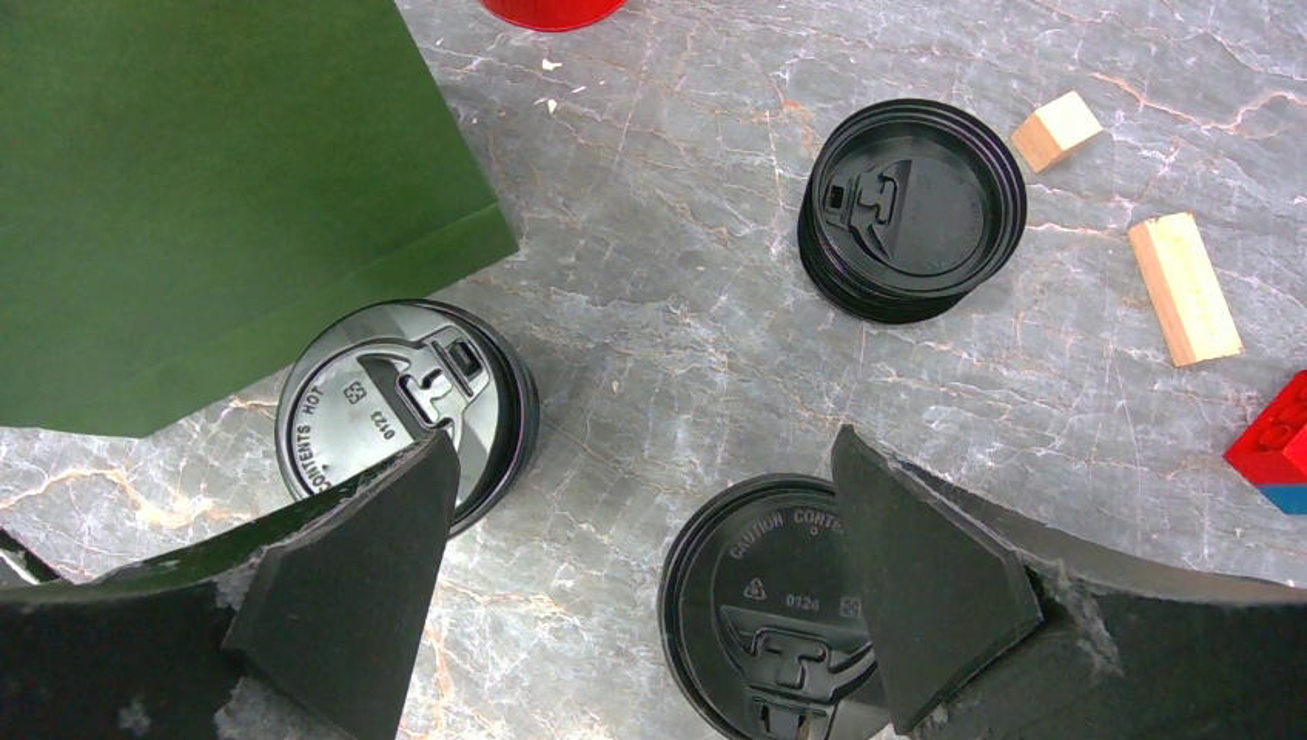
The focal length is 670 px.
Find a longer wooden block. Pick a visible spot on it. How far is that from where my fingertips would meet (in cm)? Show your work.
Where the fingertips would meet: pixel (643, 447), depth ≈ 15.0 cm
Longer wooden block: pixel (1178, 270), depth ≈ 32.7 cm
Ahead = object depth - fingertip depth = 32.7 - 15.0 = 17.7 cm
Right of the fingertips ≈ 26.3 cm
Down from the fingertips ≈ -6.7 cm
Distance = √(ahead² + right² + down²) = √(17.7² + 26.3² + (-6.7)²) = 32.4 cm
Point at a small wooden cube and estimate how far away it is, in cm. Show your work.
Location: (1064, 124)
Edge pixels: (1039, 108), (1069, 151)
Span in pixels = √((1069 - 1039)² + (151 - 108)²) = 52 px
Physical span ≈ 2.6 cm
Depth = focal length · physical span / span in pixels = 670 · 2.6 / 52 = 33.5 cm
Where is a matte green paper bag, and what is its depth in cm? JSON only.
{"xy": [247, 191], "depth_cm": 20.3}
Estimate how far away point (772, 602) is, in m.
0.21
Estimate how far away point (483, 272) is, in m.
0.34
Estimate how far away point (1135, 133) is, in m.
0.36
